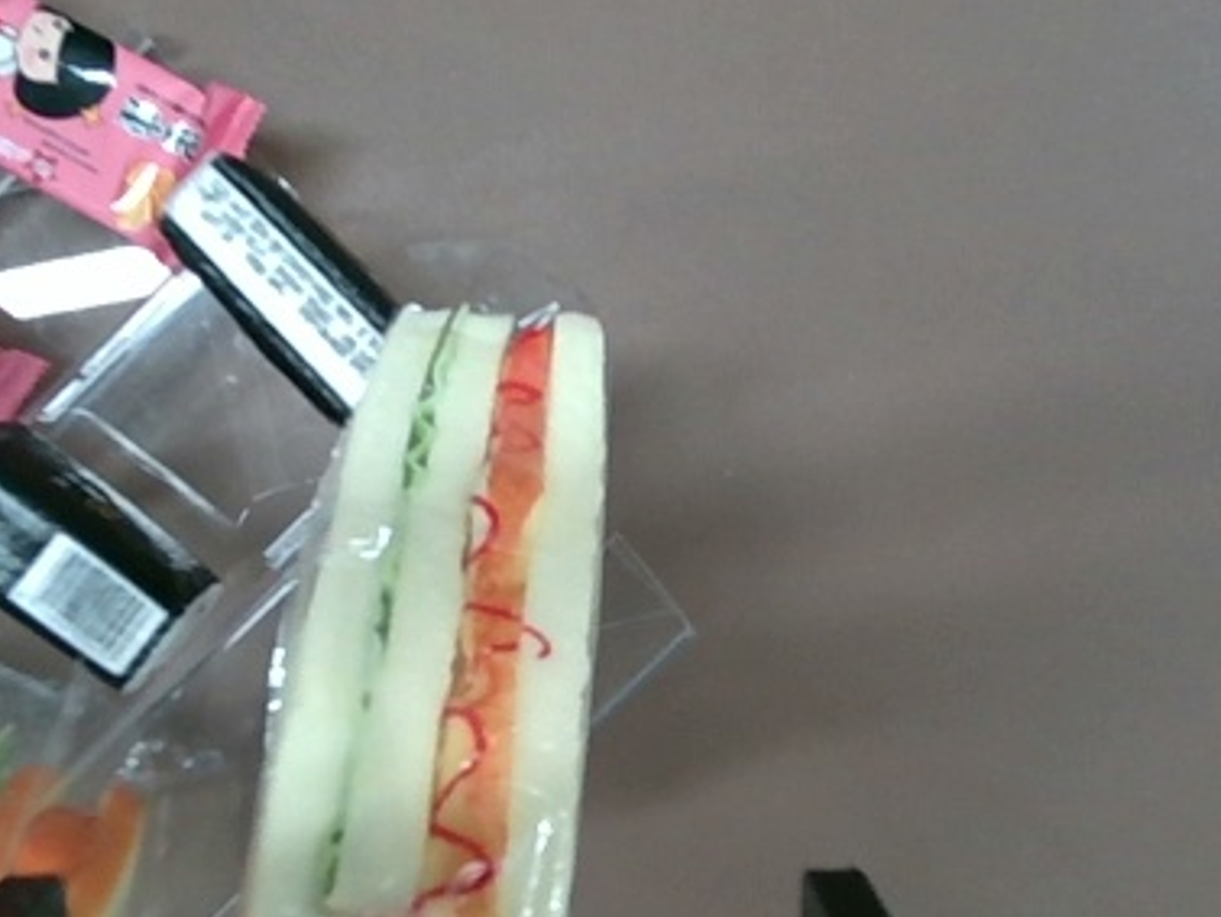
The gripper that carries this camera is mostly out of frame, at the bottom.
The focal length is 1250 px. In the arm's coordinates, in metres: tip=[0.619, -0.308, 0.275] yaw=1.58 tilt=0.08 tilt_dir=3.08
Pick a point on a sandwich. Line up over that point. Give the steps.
Sandwich: pixel (432, 649)
Spot straight below the gripper: (467, 765)
Gap right in the image ≈ -0.006 m
Gap up in the image ≈ 0.016 m
Image right, in the arm's axes = (cos(yaw), sin(yaw)) = (cos(1.58), sin(1.58)) = (-0.009, 1.000)
Image up, in the arm's axes = (-sin(yaw), cos(yaw)) = (-1.000, -0.009)
Move = gap right · image right + gap up · image up = -0.006 · (-0.009, 1.000) + 0.016 · (-1.000, -0.009) = (-0.016, -0.006) m
New position = tip + move = (0.619, -0.308) + (-0.016, -0.006) = (0.603, -0.314) m
Length of the move = √((-0.016)² + (-0.006)²) = 0.017 m
Already lined up (within 0.02 m)? 0.017 < 0.02, so yes
